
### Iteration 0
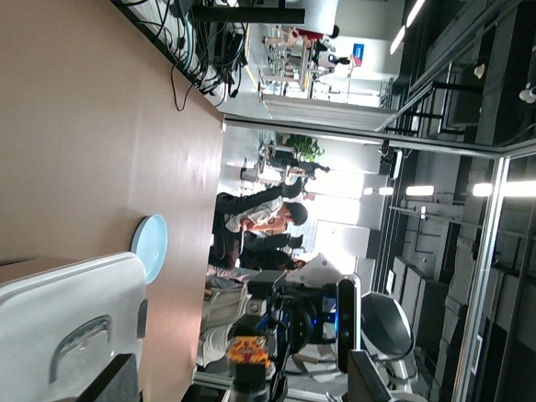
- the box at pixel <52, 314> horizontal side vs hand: Left.

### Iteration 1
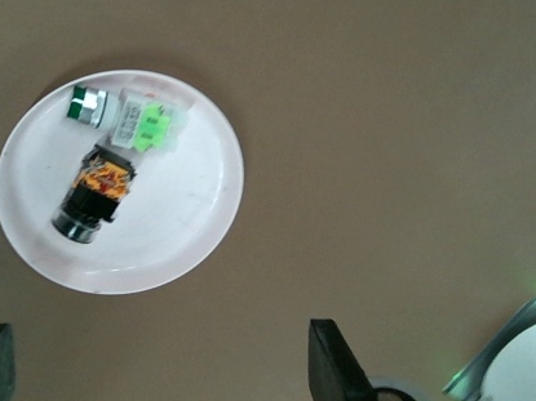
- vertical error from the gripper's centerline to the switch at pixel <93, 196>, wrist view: Up 0.7 centimeters.
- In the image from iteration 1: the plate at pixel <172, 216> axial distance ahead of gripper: 24.8 centimeters.
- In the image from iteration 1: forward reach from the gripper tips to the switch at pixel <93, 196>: 19.6 centimeters.
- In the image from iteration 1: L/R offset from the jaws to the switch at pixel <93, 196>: Left 6.4 centimeters.
